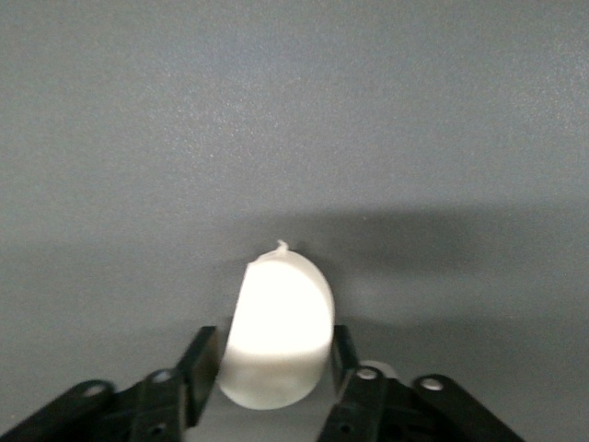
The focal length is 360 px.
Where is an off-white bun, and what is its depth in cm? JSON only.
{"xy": [276, 322], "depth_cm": 13.9}
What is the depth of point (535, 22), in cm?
14.8
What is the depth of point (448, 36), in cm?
15.1
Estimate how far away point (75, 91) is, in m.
0.165
